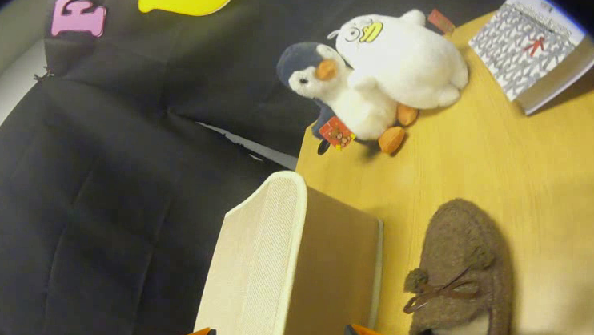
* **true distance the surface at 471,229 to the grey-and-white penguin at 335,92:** 11.1 in
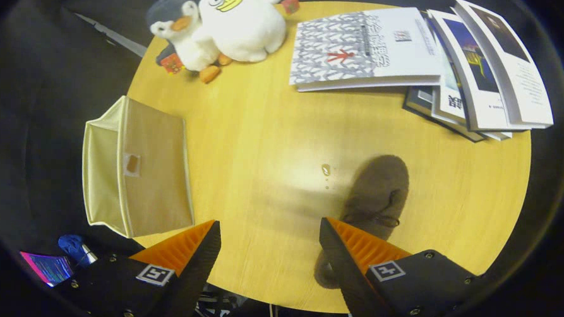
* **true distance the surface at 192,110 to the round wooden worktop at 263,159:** 8.5 in
